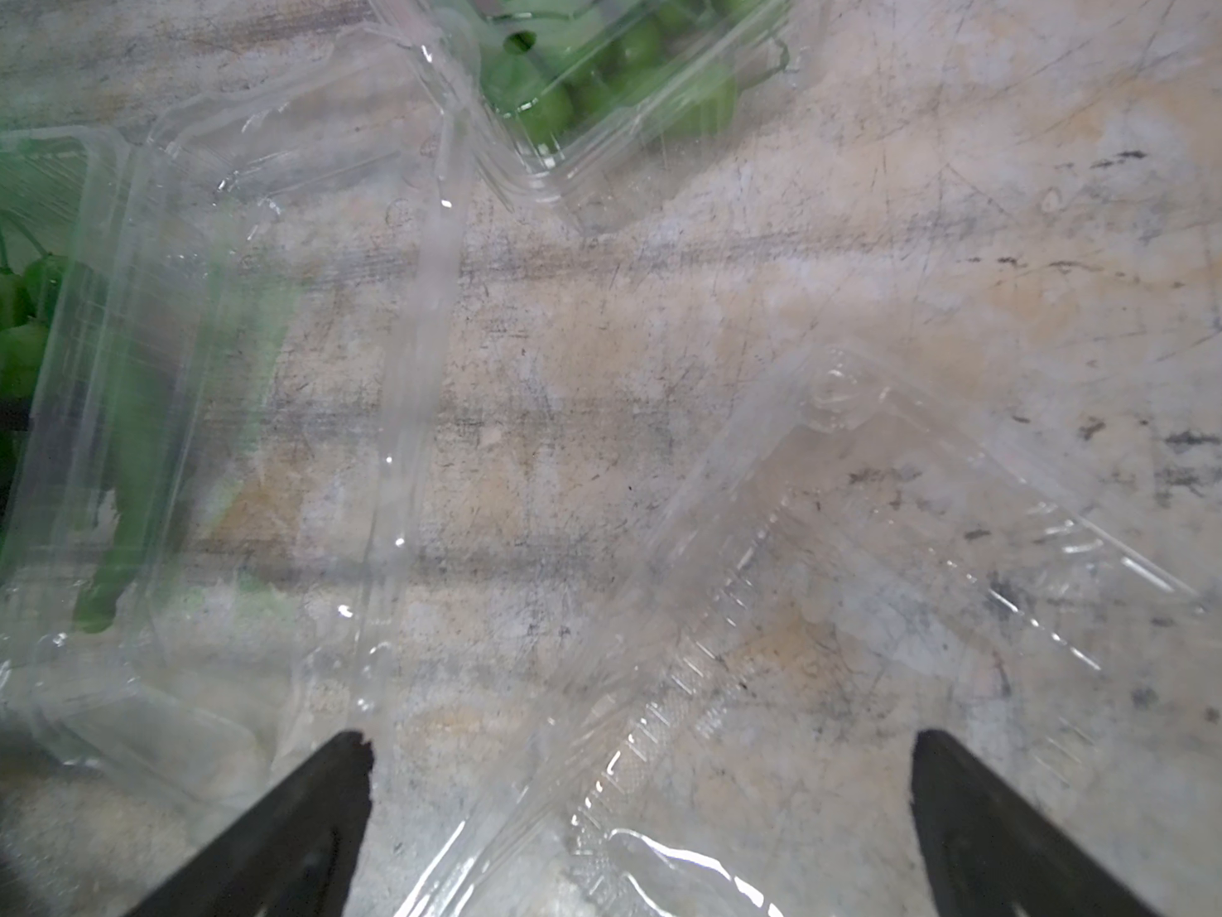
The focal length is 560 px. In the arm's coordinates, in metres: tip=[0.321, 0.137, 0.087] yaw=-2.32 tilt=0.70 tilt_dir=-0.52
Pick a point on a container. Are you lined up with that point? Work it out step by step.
Container: at (875, 586)
Spot straight below the gripper: (690, 692)
Gap right in the picture ~ 0.056 m
Gap up in the picture ~ 0.030 m
Picture right, in the arm's axes = (cos(yaw), sin(yaw)) = (cos(-2.32), sin(-2.32)) = (-0.681, -0.732)
Picture up, in the arm's axes = (-sin(yaw), cos(yaw)) = (0.732, -0.681)
Move = gap right * picture right + gap up * picture up = 0.056 * (-0.681, -0.732) + 0.030 * (0.732, -0.681) = (-0.016, -0.061) m
New position = tip + move = (0.321, 0.137) + (-0.016, -0.061) = (0.305, 0.076) m
Distance to move = sqrt((-0.016)**2 + (-0.061)**2) = 0.063 m
Lined up (within 0.02 m)? 0.063 >= 0.02, so no
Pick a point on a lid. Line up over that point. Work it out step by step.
Lid: at (190, 616)
Spot straight below the gripper: (690, 692)
Gap right in the picture ~ -0.188 m
Gap up in the picture ~ 0.018 m
Picture right, in the arm's axes = (cos(yaw), sin(yaw)) = (cos(-2.32), sin(-2.32)) = (-0.681, -0.732)
Picture up, in the arm's axes = (-sin(yaw), cos(yaw)) = (0.732, -0.681)
Move = gap right * picture right + gap up * picture up = -0.188 * (-0.681, -0.732) + 0.018 * (0.732, -0.681) = (0.141, 0.125) m
New position = tip + move = (0.321, 0.137) + (0.141, 0.125) = (0.462, 0.262) m
Distance to move = sqrt(0.141**2 + 0.125**2) = 0.188 m
Lined up before moving (within 0.02 m)? 0.188 >= 0.02, so no
